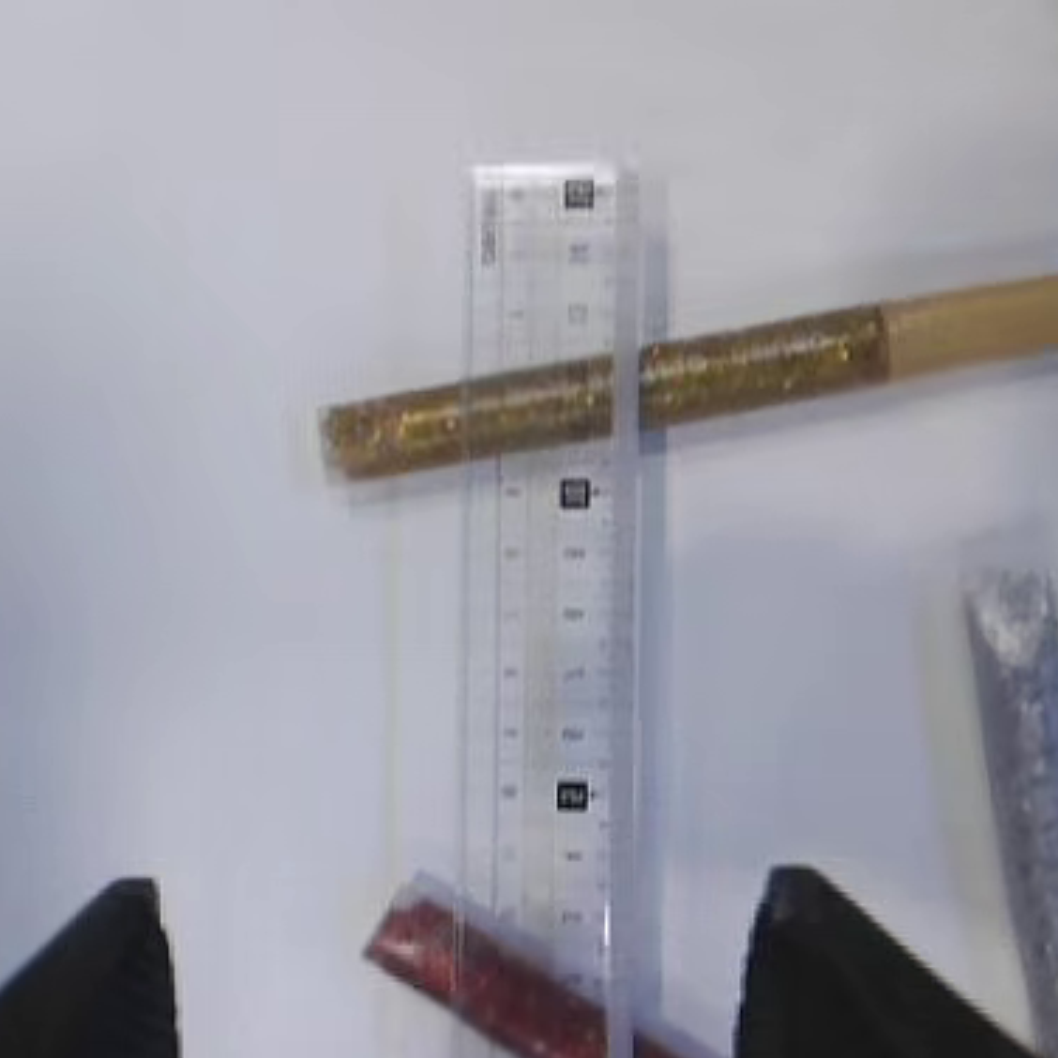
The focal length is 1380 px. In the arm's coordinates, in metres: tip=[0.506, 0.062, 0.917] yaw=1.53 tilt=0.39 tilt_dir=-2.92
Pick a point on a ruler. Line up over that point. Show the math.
Ruler: at (552, 631)
Spot straight below the gripper: (515, 729)
Error right in the picture ≈ 0.006 m
Error up in the picture ≈ 0.017 m
Picture right, in the arm's axes = (cos(yaw), sin(yaw)) = (cos(1.53), sin(1.53)) = (0.041, 0.999)
Picture up, in the arm's axes = (-sin(yaw), cos(yaw)) = (-0.999, 0.041)
Move = error right * picture right + error up * picture up = 0.006 * (0.041, 0.999) + 0.017 * (-0.999, 0.041) = (-0.017, 0.007) m
Goal = tip + move = (0.506, 0.062) + (-0.017, 0.007) = (0.489, 0.069) m
Length of the move = sqrt((-0.017)^2 + 0.007^2) = 0.018 m
Lined up to begin with (within 0.02 m)? 0.018 < 0.02, so yes
